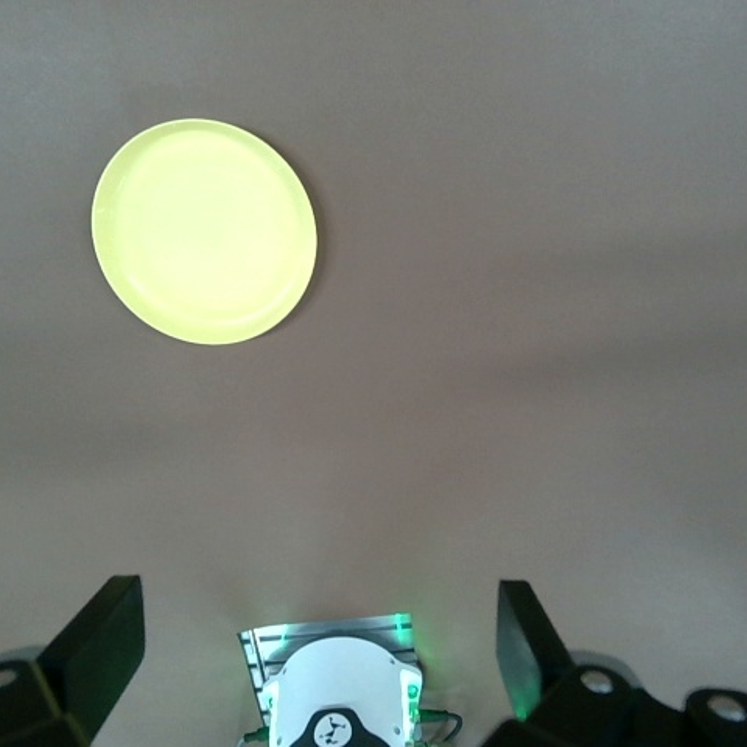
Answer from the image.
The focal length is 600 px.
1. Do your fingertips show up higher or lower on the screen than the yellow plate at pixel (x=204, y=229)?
lower
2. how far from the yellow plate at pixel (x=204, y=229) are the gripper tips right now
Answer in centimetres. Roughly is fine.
41cm
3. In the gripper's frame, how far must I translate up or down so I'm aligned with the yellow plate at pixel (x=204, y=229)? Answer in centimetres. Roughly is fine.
up 14cm
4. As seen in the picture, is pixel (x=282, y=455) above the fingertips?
yes
